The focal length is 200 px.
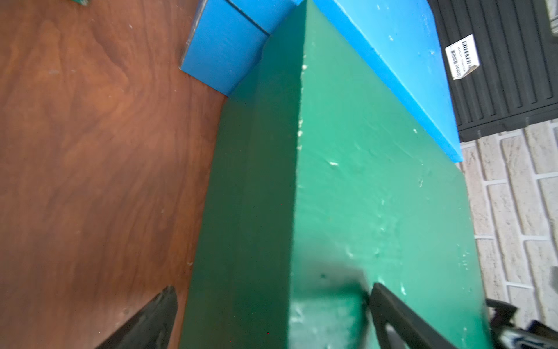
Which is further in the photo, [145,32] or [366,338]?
[145,32]

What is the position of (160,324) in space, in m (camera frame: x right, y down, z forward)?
(-0.047, 0.056, 0.079)

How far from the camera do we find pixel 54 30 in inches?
4.96

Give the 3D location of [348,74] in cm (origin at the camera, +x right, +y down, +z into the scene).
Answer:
(4.8, -6.4, 12.8)

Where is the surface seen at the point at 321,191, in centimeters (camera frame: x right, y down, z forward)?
(2.1, 0.6, 8.8)

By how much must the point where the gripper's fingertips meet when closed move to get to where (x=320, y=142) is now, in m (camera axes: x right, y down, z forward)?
(0.023, -0.067, 0.003)

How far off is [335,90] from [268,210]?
7.8 centimetres

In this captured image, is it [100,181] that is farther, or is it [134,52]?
[134,52]

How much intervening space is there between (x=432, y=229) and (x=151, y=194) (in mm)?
229

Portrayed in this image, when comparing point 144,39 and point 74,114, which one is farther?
point 144,39

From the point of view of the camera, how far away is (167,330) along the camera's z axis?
0.085 m

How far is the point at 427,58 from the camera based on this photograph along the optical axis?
0.238 meters

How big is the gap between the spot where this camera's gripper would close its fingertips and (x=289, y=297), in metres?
0.029

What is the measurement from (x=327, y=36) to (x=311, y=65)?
0.100ft

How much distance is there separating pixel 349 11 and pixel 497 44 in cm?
51.4

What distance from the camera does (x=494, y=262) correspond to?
1.807ft

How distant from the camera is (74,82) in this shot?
0.420ft

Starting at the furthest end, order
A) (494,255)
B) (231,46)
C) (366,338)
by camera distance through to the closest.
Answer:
(494,255), (231,46), (366,338)

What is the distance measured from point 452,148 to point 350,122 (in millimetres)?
196

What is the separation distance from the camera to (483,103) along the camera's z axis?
444mm

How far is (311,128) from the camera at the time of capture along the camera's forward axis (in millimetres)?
96

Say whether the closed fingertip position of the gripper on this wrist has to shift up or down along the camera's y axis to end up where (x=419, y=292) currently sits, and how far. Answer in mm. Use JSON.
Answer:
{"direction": "down", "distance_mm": 22}

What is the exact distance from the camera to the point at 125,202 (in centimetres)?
13.4

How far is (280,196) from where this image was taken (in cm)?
8.5

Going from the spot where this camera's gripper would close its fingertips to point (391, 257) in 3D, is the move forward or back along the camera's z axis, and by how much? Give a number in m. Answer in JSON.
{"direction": "forward", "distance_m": 0.021}

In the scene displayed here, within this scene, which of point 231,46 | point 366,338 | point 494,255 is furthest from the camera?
point 494,255

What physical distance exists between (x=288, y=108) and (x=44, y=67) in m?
0.154
